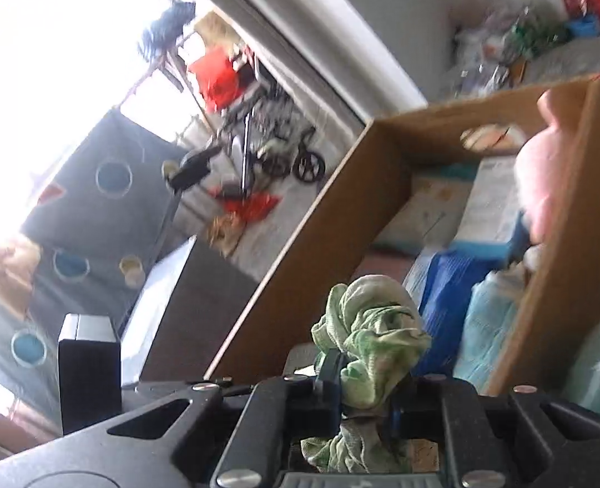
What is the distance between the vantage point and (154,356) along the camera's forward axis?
125.9 centimetres

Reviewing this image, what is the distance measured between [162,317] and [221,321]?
0.258 metres

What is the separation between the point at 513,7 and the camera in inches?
57.38

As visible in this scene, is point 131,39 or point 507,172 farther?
point 131,39

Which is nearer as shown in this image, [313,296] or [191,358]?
[313,296]

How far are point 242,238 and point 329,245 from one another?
2.051 metres

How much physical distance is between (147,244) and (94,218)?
16.33 inches

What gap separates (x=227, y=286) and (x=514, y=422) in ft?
5.133

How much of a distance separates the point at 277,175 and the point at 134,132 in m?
1.085

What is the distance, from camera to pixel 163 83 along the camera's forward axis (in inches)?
106.27

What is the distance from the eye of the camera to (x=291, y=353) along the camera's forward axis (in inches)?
16.85

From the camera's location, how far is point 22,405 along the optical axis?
2078mm

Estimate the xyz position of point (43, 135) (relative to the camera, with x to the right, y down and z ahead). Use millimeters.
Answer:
(-1756, -737, 2345)

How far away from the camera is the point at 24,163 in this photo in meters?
2.286

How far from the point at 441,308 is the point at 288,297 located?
0.544 feet

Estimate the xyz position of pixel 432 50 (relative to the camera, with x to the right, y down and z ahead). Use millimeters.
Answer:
(553, -863, 1627)

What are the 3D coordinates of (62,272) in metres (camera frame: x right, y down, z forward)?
(-1.504, 0.155, 2.301)

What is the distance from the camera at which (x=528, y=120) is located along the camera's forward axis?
35.4cm

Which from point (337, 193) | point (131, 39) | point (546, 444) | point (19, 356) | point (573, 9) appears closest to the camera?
point (546, 444)

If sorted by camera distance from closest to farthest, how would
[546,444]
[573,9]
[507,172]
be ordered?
[546,444]
[507,172]
[573,9]

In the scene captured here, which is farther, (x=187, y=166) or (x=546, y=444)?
(x=187, y=166)

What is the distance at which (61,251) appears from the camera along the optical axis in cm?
233.4

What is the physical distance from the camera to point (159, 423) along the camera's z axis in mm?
74
